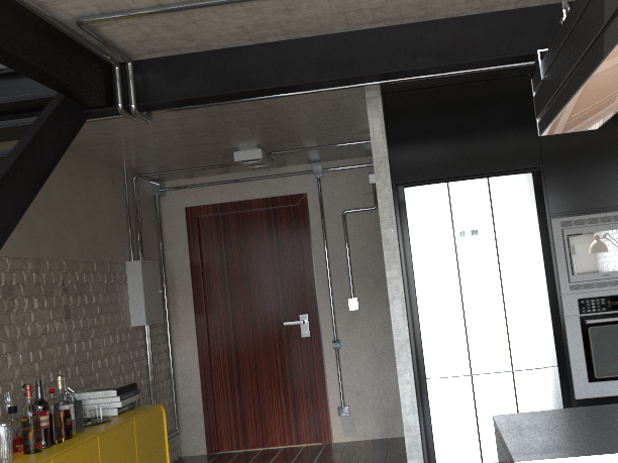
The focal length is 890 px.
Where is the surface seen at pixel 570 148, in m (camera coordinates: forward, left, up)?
(4.91, -1.45, 0.46)

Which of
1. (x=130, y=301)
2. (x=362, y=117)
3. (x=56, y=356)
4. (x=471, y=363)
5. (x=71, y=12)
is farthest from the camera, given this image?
(x=130, y=301)

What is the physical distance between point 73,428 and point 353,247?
394 centimetres

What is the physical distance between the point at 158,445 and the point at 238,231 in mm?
3073

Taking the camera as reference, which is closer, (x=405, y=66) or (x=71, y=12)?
(x=71, y=12)

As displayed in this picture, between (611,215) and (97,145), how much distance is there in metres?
3.36

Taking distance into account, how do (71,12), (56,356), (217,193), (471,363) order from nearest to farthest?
(71,12) < (471,363) < (56,356) < (217,193)

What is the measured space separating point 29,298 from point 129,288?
177cm

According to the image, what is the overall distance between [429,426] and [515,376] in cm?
77

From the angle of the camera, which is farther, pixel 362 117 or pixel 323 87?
pixel 362 117

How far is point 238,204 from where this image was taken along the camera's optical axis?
8.14 meters

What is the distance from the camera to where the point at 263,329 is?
8106 millimetres

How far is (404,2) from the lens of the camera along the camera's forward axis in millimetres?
3587

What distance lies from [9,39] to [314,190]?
17.0ft

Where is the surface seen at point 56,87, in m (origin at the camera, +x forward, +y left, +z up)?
(3.56, 1.01, 0.58)

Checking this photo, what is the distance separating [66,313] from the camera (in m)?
5.87

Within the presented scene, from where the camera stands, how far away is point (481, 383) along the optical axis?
4.90 metres

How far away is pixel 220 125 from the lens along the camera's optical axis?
19.1 feet

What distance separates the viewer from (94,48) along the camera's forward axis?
366cm

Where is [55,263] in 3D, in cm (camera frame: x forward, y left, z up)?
(578, 163, -20)

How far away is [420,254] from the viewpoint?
4980 mm

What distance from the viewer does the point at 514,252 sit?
4.91 m

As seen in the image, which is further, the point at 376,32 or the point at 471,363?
the point at 471,363
